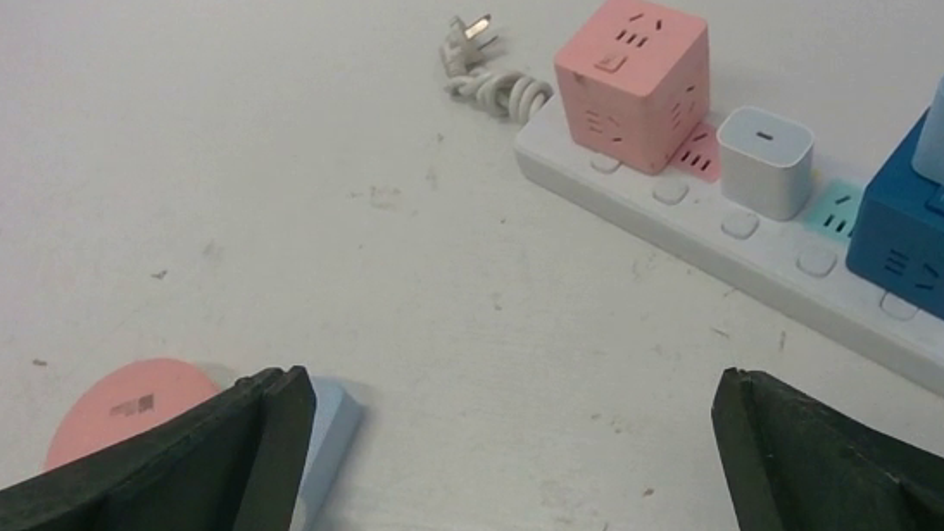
Between the dark blue cube at (936, 242) and the pink cube at (635, 56), which sits closer to the robot's fingertips?
=> dark blue cube
which way should the white charger at (767, 145) move sideways to be horizontally centered in the image? one word please.
=> left
To put the white charger at (767, 145) at the dark blue cube at (936, 242), which way in the frame must it move? Answer with up or down.
=> down
